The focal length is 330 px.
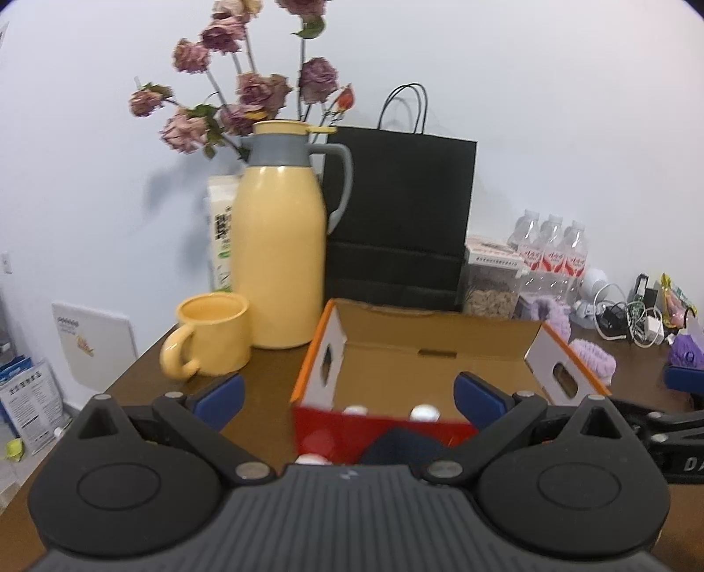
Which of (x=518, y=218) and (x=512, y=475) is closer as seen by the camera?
(x=512, y=475)

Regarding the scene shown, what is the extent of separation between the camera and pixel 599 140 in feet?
1.724

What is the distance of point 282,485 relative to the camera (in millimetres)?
54

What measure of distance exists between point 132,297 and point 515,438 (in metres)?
0.946

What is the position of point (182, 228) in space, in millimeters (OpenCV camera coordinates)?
(-390, -152, 684)

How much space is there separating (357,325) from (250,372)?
0.164 metres

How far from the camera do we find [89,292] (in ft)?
2.543

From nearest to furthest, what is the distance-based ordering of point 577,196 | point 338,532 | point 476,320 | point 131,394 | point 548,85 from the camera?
point 338,532 → point 131,394 → point 476,320 → point 548,85 → point 577,196

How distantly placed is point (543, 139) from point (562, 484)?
72.0cm

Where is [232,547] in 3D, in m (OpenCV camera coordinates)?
(-0.018, 0.039, 0.037)

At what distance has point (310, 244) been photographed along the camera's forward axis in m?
0.435

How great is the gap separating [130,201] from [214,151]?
15.38 inches

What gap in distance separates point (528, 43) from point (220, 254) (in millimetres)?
758

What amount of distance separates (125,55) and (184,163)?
40.2 cm

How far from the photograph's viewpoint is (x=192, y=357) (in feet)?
1.204

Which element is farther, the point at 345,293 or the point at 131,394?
the point at 345,293

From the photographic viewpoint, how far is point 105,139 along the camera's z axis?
24.16 inches

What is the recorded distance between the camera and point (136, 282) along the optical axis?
745mm

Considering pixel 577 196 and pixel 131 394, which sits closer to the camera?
pixel 131 394

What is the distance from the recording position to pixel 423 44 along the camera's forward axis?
507 mm

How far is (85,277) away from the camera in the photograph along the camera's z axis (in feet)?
2.488

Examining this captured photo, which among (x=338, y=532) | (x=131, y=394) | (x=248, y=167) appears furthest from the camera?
(x=248, y=167)

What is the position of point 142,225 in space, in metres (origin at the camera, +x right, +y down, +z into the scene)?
(-0.517, -0.171, 0.688)
